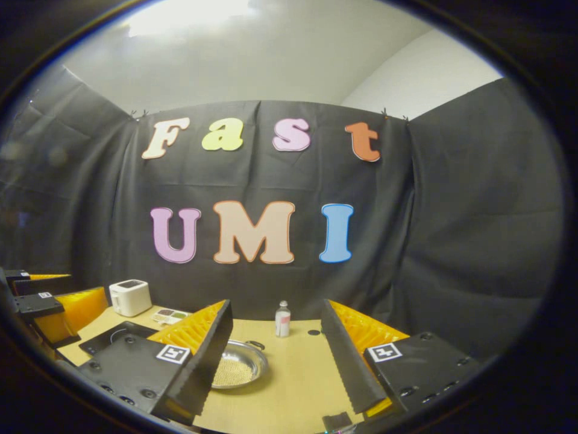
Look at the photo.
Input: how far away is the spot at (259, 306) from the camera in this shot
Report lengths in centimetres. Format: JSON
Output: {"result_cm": 83.6}
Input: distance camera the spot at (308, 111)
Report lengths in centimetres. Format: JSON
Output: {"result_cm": 96.5}
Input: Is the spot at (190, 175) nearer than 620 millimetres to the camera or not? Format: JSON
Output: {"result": false}
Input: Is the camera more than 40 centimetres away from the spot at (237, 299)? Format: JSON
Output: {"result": true}
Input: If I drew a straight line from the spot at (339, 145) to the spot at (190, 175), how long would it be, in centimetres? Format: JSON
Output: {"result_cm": 78.1}
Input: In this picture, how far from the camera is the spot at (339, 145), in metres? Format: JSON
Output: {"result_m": 0.932}
